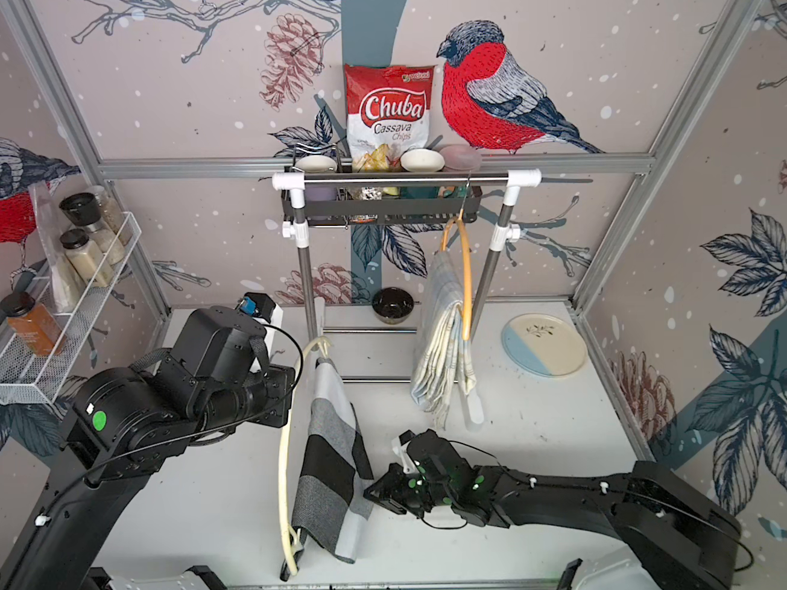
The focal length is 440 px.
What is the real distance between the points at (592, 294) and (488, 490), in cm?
83.4
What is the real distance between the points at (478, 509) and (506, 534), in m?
0.268
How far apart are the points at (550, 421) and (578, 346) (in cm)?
25.7
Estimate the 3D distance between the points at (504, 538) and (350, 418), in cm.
37.4
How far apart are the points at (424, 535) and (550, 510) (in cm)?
35.2
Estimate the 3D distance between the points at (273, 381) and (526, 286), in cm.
100.0
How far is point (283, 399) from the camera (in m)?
0.487
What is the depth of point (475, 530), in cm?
83.2
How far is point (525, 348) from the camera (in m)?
1.127
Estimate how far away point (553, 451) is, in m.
0.962
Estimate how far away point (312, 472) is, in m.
0.673
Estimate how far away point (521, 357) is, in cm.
111.0
